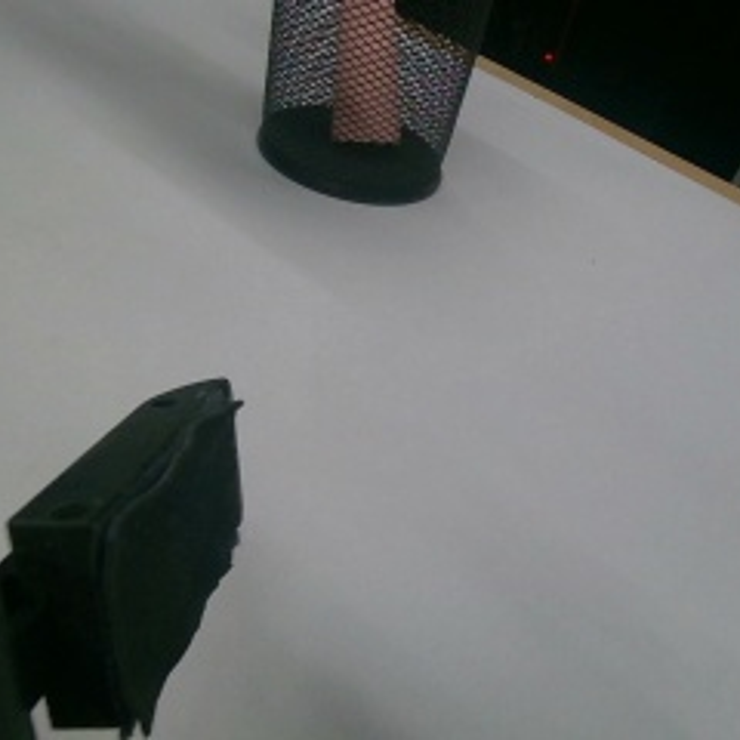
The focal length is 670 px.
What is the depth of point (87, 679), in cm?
6.2
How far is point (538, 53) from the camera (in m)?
1.832
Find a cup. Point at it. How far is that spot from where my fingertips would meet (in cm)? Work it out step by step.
Where the fingertips would meet: at (495, 408), depth ~ 11.2 cm
Cup: at (368, 103), depth ~ 25.6 cm
Ahead = object depth - fingertip depth = 25.6 - 11.2 = 14.4 cm
Right of the fingertips ~ -3.7 cm
Down from the fingertips ~ -10.9 cm
Total distance = sqrt(ahead**2 + right**2 + down**2) = sqrt(14.4**2 + (-3.7)**2 + (-10.9)**2) = 18.4 cm
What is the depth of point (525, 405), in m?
0.209
